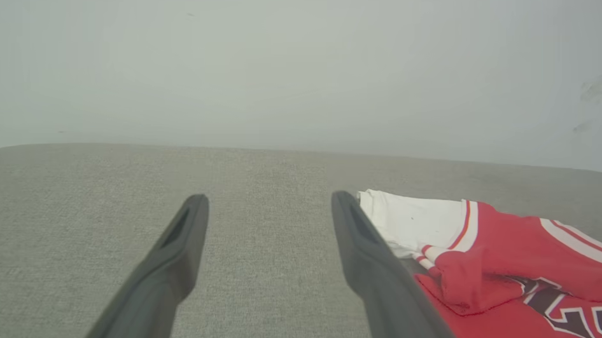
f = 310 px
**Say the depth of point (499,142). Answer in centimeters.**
72.2 centimeters

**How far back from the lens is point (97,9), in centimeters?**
49.7 centimeters

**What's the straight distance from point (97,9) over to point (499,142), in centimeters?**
84.3 centimeters

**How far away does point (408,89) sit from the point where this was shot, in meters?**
0.632 meters

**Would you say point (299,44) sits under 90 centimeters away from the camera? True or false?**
True

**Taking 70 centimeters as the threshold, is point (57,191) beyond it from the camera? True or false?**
False

